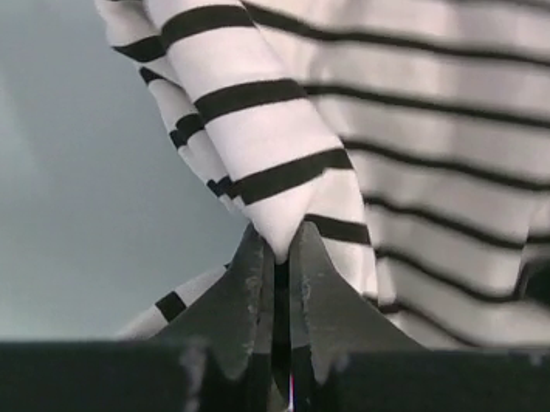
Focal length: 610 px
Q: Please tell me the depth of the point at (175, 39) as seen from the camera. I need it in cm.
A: 12.5 cm
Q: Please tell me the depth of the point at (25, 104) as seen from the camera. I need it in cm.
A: 23.0 cm
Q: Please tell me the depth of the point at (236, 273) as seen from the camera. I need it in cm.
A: 11.2 cm
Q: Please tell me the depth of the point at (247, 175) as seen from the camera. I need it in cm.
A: 12.5 cm
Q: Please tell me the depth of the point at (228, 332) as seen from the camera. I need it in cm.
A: 8.6 cm
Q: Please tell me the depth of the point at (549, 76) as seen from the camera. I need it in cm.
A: 16.7 cm
